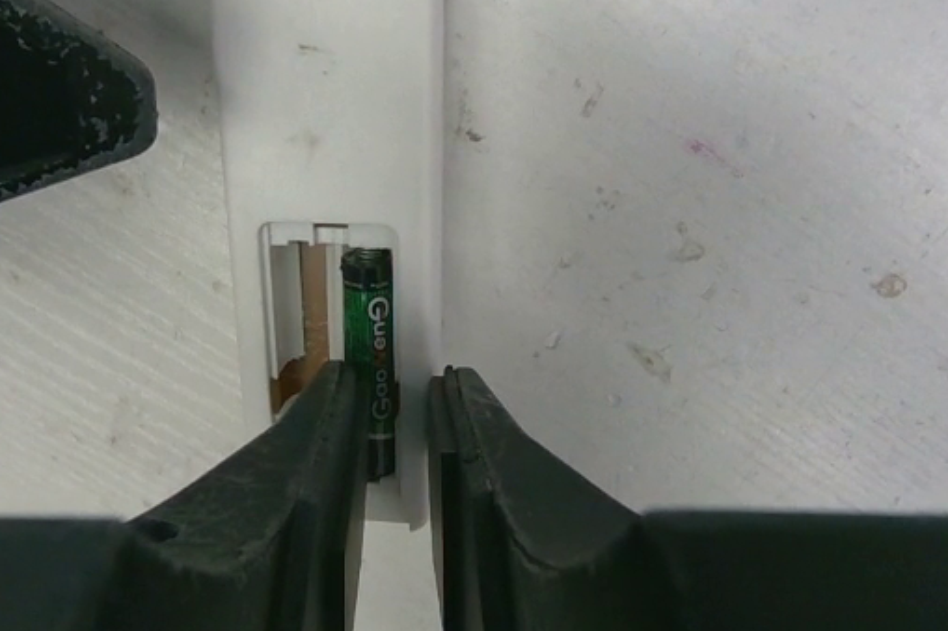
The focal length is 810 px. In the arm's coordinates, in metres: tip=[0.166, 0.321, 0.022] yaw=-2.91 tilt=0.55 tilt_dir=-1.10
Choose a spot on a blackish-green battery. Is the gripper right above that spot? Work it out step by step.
Blackish-green battery: at (367, 261)
Spot straight below the gripper: (396, 376)
Offset right in the image ≈ -0.004 m
Offset up in the image ≈ 0.023 m
Image right, in the arm's axes = (cos(yaw), sin(yaw)) = (cos(-2.91), sin(-2.91)) = (-0.973, -0.230)
Image up, in the arm's axes = (-sin(yaw), cos(yaw)) = (0.230, -0.973)
Move = offset right × image right + offset up × image up = -0.004 × (-0.973, -0.230) + 0.023 × (0.230, -0.973) = (0.009, -0.021) m
Target = tip + move = (0.166, 0.321) + (0.009, -0.021) = (0.175, 0.300) m
Length of the move = √(0.009² + (-0.021)²) = 0.023 m
Lined up (within 0.02 m)? 0.023 ≥ 0.02, so no
